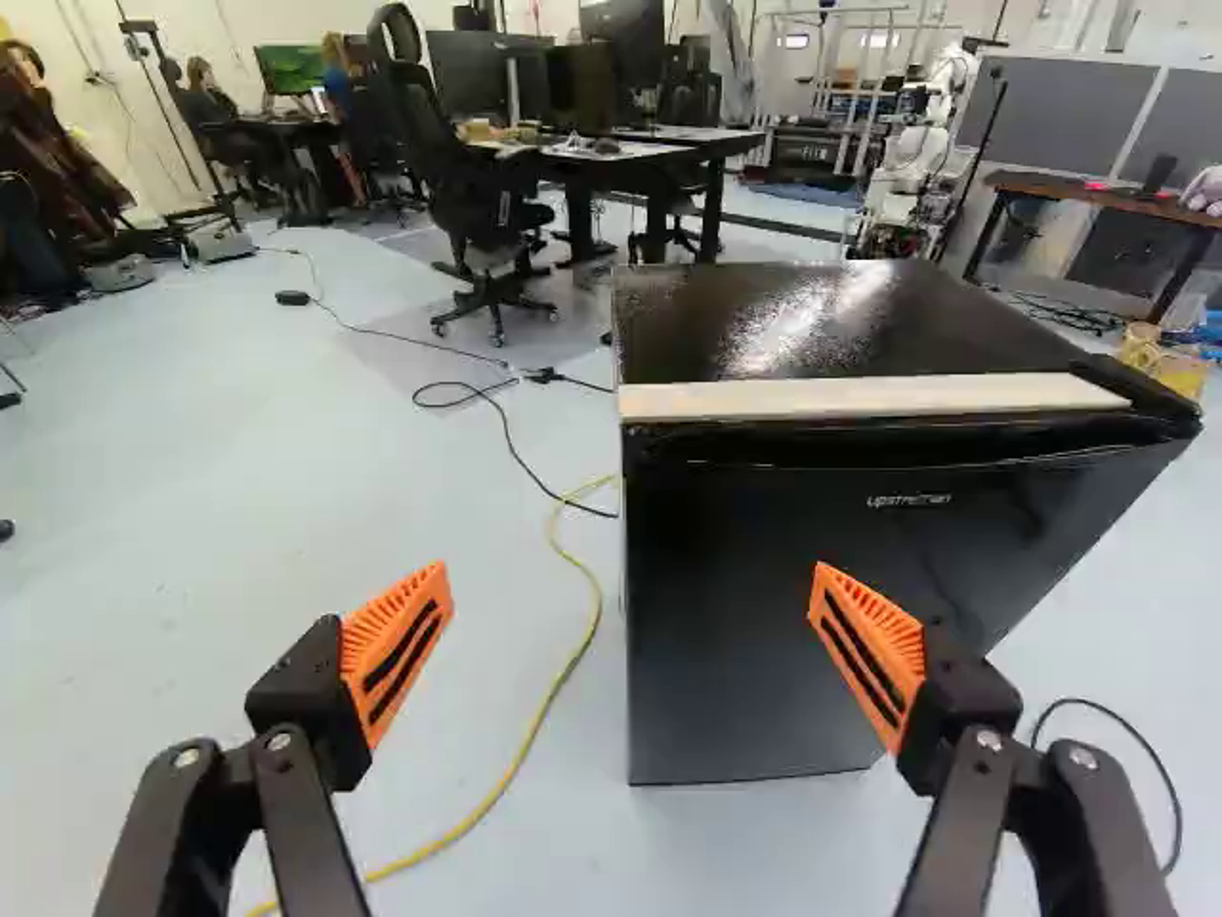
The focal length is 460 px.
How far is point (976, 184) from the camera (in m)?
2.498
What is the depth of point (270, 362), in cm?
211.0
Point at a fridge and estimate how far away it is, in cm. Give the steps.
Location: (736, 593)
Opposite edges: (623, 525), (1125, 510)
Apparent span = sqrt((1125 - 623)**2 + (525 - 510)**2) = 502 px
Physical span ~ 45.9 cm
Distance = focal length * physical span / apparent span = 460 * 45.9 / 502 = 42.1 cm
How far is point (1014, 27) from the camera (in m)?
4.398
